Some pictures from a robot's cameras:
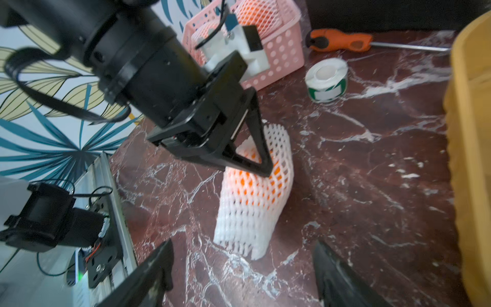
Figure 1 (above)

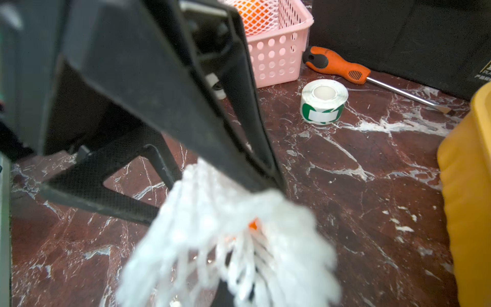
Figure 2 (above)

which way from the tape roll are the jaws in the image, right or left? left
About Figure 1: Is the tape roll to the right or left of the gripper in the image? right
